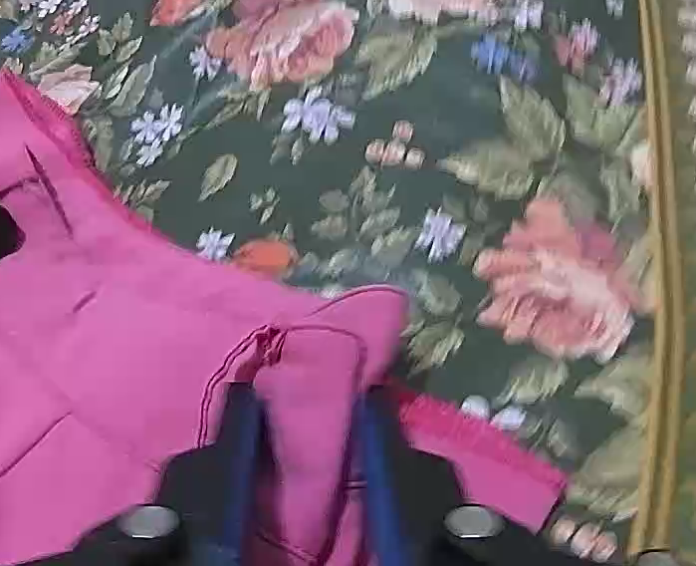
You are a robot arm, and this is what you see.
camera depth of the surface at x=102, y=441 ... 4.8 inches
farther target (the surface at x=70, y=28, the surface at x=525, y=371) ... The surface at x=70, y=28
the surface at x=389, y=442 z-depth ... 3.9 inches
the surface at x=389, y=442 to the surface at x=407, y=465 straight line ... 0.3 inches
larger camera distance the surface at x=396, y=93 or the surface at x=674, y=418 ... The surface at x=396, y=93
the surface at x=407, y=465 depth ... 3.7 inches
